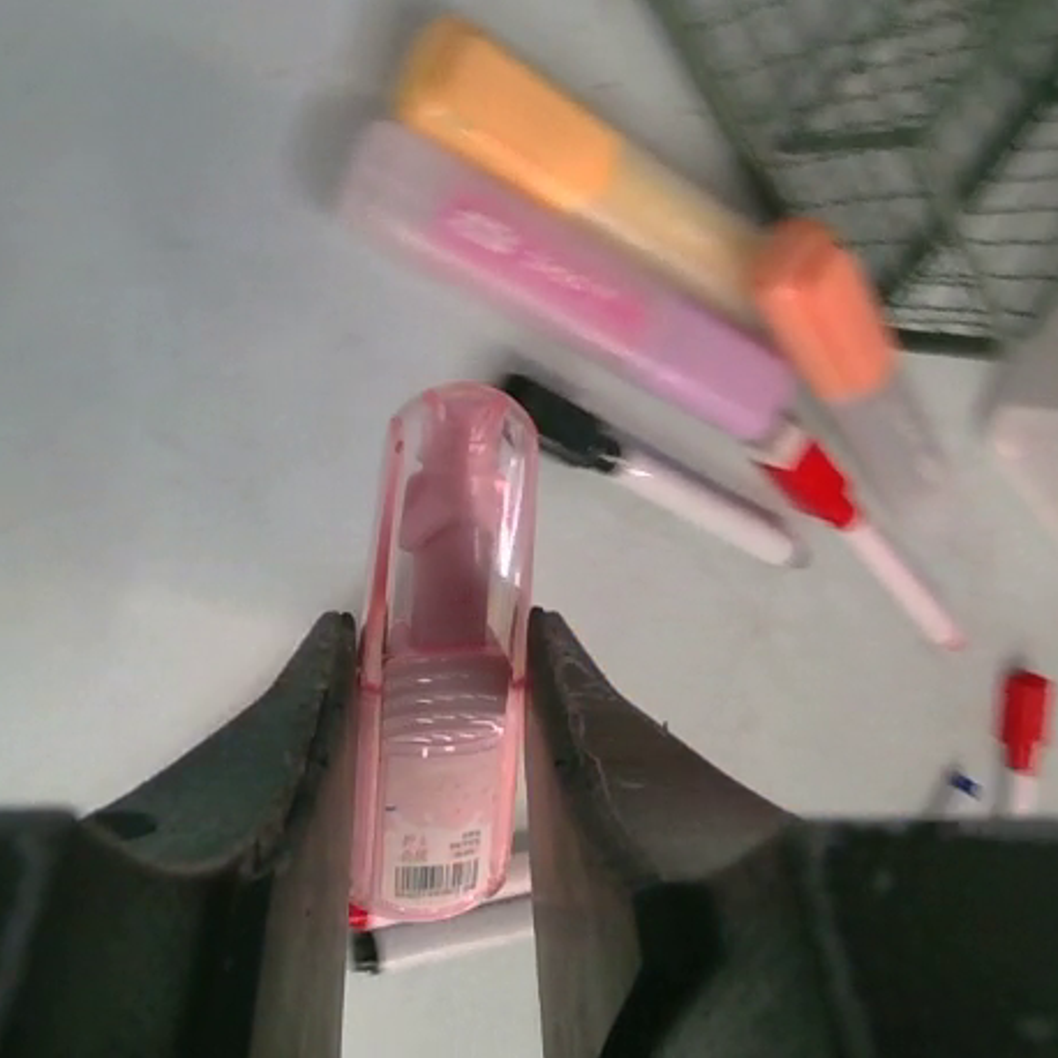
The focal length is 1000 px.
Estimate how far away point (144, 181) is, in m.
0.178
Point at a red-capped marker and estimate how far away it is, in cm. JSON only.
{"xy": [1026, 687], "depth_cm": 33.3}
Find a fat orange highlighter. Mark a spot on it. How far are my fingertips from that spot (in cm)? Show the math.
Where the fingertips would meet: pixel (454, 630), depth ≈ 14.9 cm
Fat orange highlighter: pixel (483, 105), depth ≈ 19.0 cm
Ahead = object depth − fingertip depth = 19.0 − 14.9 = 4.1 cm
Right of the fingertips ≈ 0.5 cm
Down from the fingertips ≈ -9.6 cm
Total distance = √(ahead² + right² + down²) = √(4.1² + 0.5² + (-9.6)²) = 10.5 cm
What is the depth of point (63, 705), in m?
0.188
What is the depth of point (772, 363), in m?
0.235
